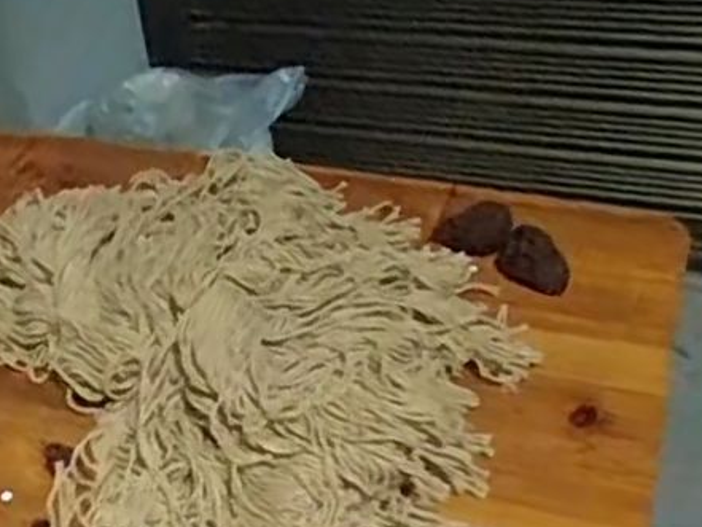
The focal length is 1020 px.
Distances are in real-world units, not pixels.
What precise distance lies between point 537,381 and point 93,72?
3.291 feet

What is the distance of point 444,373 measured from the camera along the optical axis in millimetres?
533

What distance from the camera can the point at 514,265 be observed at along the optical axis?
0.593 metres

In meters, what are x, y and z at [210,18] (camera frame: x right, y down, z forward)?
(-0.234, -0.406, 1.690)

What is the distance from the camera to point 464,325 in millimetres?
541

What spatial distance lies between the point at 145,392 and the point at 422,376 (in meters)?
0.137

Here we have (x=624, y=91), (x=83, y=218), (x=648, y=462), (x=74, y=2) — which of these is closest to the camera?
(x=624, y=91)

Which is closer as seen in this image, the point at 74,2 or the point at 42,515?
the point at 42,515

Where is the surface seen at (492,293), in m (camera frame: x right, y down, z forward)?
(0.079, 0.018, 0.590)

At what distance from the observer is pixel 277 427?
18.19 inches

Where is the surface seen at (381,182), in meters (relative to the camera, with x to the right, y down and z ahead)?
(0.019, -0.053, 0.684)

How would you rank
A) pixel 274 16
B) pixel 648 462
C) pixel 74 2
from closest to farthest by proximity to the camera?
1. pixel 648 462
2. pixel 74 2
3. pixel 274 16

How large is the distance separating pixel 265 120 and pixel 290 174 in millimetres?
766

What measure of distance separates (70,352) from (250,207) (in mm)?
139

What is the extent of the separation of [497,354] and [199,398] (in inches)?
6.44

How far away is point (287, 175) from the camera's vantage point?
0.642 metres

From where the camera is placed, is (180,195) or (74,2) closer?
(180,195)

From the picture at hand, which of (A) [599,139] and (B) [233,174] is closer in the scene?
(A) [599,139]

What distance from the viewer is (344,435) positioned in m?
0.457

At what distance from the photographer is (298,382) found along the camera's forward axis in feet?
1.549

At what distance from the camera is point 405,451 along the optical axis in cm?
46.2

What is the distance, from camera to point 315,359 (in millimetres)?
480

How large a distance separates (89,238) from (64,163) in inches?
6.42
